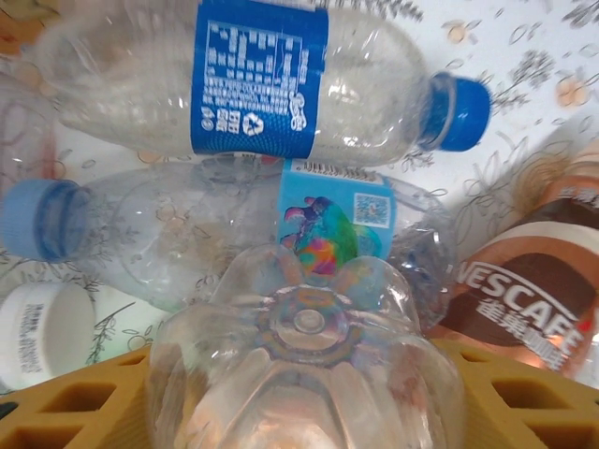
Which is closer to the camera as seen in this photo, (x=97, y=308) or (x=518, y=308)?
(x=518, y=308)

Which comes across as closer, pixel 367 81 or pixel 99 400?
pixel 99 400

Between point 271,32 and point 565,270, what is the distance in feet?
0.444

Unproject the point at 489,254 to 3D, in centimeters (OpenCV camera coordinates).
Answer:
(8.0, 1.3, 15.2)

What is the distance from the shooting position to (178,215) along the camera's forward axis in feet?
0.438

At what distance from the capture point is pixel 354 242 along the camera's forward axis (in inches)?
4.68

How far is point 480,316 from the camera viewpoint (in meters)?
0.134

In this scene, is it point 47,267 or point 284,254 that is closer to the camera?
point 284,254

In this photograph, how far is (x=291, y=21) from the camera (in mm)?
119

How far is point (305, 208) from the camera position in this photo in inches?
4.69

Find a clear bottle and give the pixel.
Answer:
(303, 374)

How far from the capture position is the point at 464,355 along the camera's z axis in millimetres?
81

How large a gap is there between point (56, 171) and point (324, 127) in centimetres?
12.3

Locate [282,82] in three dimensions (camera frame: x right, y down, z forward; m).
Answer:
(-0.004, -0.046, 0.119)

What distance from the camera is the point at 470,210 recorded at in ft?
0.600

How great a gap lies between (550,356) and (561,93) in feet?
0.439

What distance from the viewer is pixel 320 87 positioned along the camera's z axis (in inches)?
4.82

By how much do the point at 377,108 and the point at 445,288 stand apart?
0.076 metres
